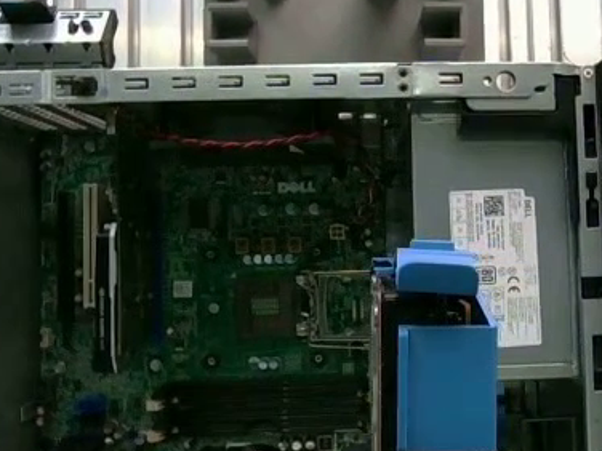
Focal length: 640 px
Distance of point [229, 354] relative to point [479, 72]? Report lengths in centimeters. Number only.
=> 27
Estimate the camera's range to point [229, 354]. Report lengths in centimeters. Number only.
=> 46
hey which is further back, point [295, 114] or point [345, 306]
=> point [345, 306]
From this vantage point, how far off is point [479, 72]? Report lengths in centimeters. Number only.
=> 29
How far away from the viewer does point [481, 272] sit? Report lengths in centimeters. Number only.
=> 30
what depth is point [341, 256] at
Report lengths in centimeters. Number only.
=> 45
